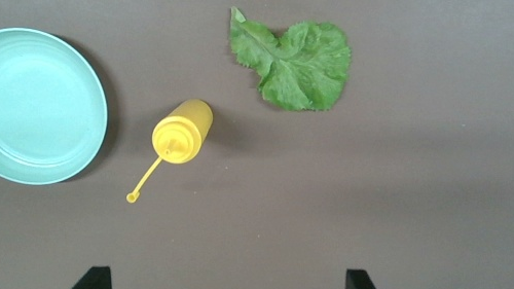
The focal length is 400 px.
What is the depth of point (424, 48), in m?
0.502
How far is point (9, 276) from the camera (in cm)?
57.7
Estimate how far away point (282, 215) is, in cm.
55.4
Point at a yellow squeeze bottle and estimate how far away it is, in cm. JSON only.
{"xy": [179, 134], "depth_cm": 37.2}
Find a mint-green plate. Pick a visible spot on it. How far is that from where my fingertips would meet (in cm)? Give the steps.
Where the fingertips would meet: pixel (232, 278), depth ≈ 16.4 cm
Mint-green plate: pixel (26, 98), depth ≈ 51.2 cm
Ahead = object depth - fingertip depth = 51.2 - 16.4 = 34.8 cm
Right of the fingertips ≈ -29.0 cm
Down from the fingertips ≈ -10.5 cm
Straight-line distance = sqrt(ahead^2 + right^2 + down^2) = sqrt(34.8^2 + (-29.0)^2 + (-10.5)^2) = 46.5 cm
